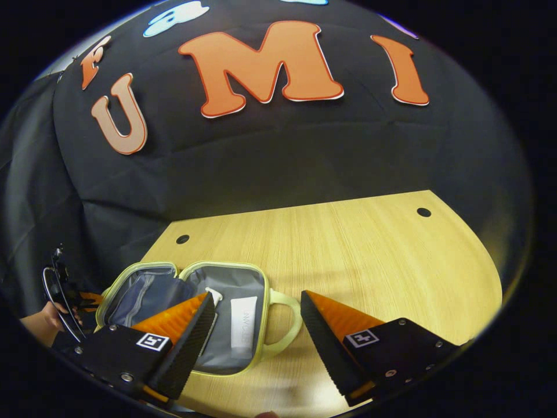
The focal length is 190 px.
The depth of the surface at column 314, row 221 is 58 centimetres.
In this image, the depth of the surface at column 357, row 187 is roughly 59 centimetres.
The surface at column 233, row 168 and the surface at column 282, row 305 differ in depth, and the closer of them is the surface at column 282, row 305.
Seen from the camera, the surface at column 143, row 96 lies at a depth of 33 centimetres.
